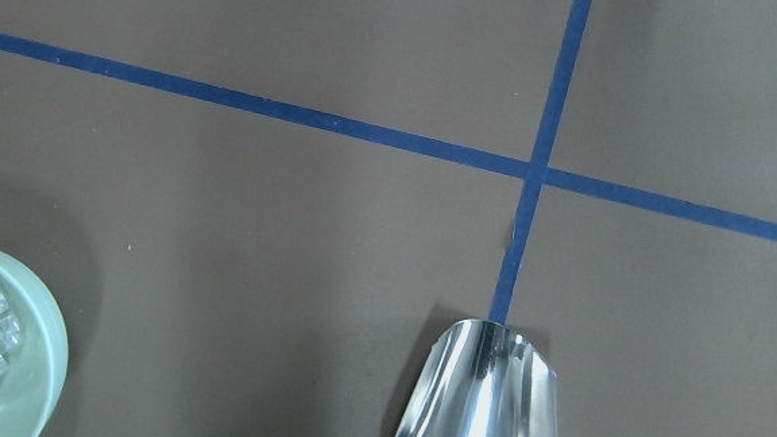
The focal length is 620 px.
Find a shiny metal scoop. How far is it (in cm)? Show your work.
Pixel: (478, 421)
Edge pixels: (410, 399), (555, 399)
Apparent span = 555 - 410 = 145 px
True span ≈ 8.0 cm
Depth = focal length · true span / apparent span = 620 · 8.0 / 145 = 34.2 cm
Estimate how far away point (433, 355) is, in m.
0.351
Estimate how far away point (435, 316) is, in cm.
36.3
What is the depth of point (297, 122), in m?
0.364
